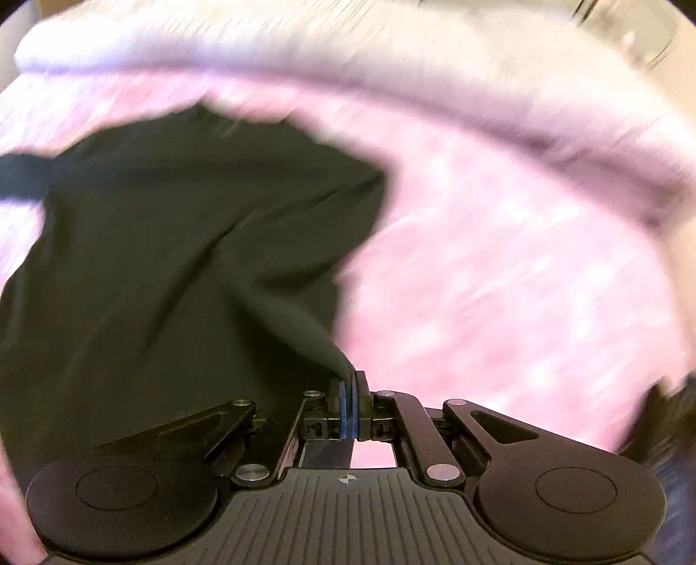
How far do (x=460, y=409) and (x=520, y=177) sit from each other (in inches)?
23.41

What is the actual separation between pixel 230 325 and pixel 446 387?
22.6 centimetres

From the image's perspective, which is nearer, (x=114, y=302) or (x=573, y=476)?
(x=573, y=476)

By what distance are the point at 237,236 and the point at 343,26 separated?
1.487 feet

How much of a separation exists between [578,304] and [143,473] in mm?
564

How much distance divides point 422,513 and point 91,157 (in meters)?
0.518

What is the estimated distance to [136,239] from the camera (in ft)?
0.937

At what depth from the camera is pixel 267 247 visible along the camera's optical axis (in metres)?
0.316

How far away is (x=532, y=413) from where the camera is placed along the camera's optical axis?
32.3 centimetres

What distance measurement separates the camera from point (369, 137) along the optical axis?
0.468m

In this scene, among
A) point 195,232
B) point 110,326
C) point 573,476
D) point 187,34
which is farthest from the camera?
point 187,34

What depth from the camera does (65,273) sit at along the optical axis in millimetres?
245

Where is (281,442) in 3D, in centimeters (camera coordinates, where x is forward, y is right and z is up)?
(6.7, -1.3, -3.4)

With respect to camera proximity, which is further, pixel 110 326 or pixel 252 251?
pixel 252 251

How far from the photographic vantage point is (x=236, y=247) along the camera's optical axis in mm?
307

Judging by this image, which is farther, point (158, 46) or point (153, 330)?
point (158, 46)

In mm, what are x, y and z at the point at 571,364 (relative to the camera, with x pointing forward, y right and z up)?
(364, 334, -103)

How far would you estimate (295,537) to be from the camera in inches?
1.58

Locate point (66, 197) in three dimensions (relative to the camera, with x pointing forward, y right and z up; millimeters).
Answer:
(282, -334, 117)

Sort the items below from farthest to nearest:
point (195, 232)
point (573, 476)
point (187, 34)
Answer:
point (187, 34)
point (195, 232)
point (573, 476)

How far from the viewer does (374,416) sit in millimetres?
92

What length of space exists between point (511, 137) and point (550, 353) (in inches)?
15.40

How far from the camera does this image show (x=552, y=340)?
0.375 meters
